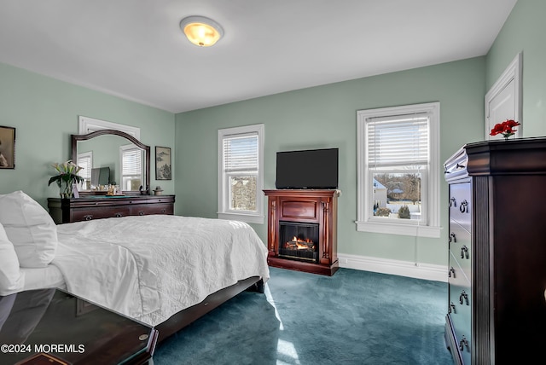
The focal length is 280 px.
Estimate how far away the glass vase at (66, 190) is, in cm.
390.1
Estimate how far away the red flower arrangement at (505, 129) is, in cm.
140.0
